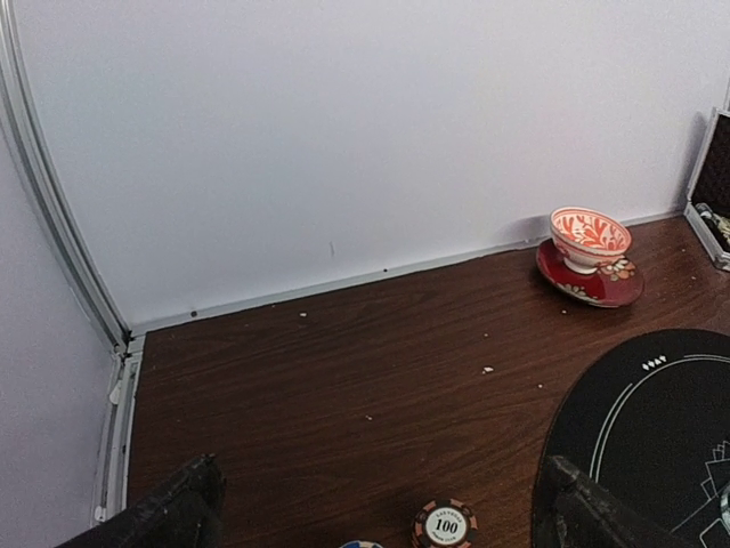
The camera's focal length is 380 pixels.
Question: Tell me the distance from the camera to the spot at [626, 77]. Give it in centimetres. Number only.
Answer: 43.9

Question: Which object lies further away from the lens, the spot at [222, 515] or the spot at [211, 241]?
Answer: spot at [211, 241]

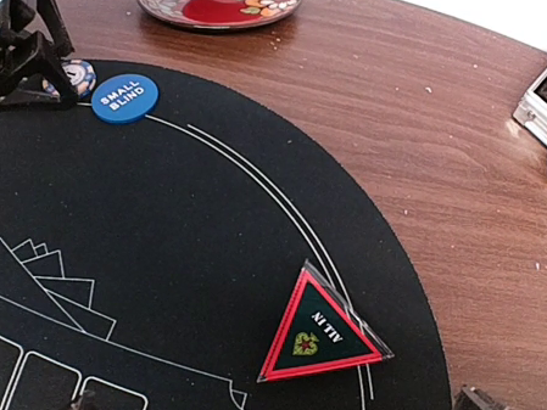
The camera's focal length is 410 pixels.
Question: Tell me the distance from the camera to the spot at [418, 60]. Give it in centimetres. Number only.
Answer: 35.3

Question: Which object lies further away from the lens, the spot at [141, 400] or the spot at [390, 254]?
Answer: spot at [390, 254]

